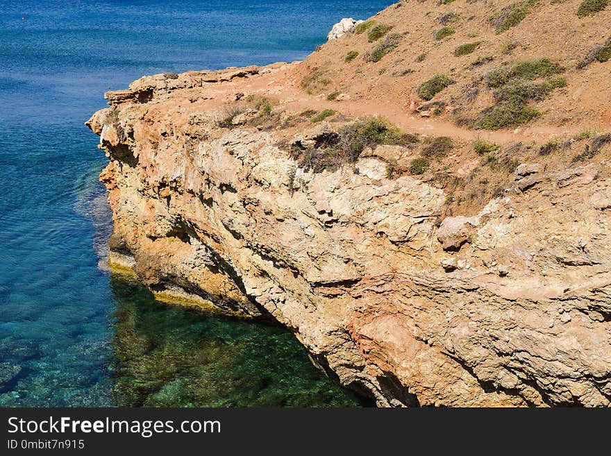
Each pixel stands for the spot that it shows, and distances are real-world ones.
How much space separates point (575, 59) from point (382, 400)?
13.5m

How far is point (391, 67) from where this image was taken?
2528 centimetres

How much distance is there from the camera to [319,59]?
28.9 m

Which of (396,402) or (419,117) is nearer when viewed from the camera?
(396,402)

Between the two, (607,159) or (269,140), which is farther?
(269,140)

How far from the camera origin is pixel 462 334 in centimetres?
1477

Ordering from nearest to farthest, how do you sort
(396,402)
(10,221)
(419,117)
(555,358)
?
(555,358)
(396,402)
(419,117)
(10,221)

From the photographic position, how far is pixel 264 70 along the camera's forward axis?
32625 mm

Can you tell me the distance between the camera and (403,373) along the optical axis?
1588 centimetres

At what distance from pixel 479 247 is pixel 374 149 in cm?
506

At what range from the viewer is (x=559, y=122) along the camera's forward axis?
689 inches

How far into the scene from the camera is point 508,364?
14.3m

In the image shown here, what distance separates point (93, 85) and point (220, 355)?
4794 centimetres

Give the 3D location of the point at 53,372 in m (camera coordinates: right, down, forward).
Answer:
(-9.13, 5.24, 20.58)

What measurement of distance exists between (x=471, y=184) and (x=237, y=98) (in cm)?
1289

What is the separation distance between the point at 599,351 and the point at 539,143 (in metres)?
6.41

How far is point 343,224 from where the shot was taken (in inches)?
656

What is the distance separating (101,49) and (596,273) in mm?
79251

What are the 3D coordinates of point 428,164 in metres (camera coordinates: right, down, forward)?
(3.74, -1.94, 17.20)

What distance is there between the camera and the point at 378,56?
87.4 feet

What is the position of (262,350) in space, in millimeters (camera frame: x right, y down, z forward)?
(-1656, 4765, 21984)

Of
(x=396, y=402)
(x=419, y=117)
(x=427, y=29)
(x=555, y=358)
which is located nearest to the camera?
(x=555, y=358)
